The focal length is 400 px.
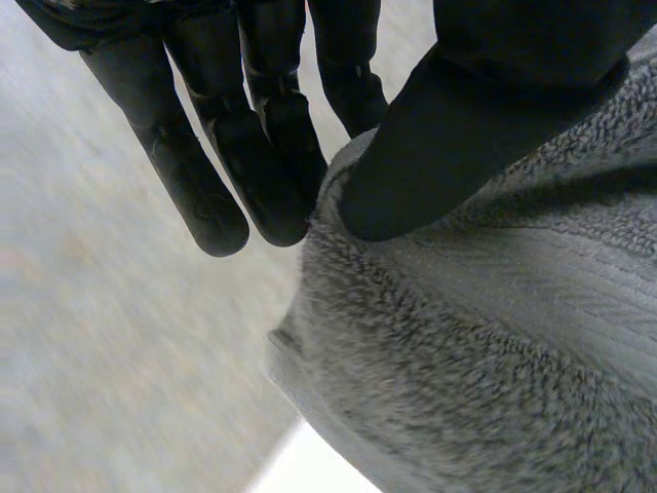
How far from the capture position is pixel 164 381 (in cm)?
56.3

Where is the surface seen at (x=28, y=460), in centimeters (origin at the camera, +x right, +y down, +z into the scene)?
(-37.8, 26.5, 50.2)

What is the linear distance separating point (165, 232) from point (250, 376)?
9.71 inches

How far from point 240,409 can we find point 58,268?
31.8 cm

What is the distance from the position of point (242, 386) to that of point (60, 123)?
0.449 m

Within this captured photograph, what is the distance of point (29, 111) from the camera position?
53.5 cm

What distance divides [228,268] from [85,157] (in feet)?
0.814

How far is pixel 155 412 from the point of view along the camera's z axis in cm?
55.6

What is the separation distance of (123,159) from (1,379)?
321 millimetres

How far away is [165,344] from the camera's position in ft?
1.862

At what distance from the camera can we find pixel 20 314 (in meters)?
0.512

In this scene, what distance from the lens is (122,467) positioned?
21.11 inches

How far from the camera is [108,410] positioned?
0.536 m

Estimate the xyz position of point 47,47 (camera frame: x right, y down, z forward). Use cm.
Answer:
(-38.7, -27.8, 54.9)

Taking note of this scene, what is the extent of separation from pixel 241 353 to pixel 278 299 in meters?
0.098

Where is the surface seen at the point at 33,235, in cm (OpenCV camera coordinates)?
(-38.9, -1.9, 52.5)

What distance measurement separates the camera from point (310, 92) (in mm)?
682

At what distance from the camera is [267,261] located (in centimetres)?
62.7
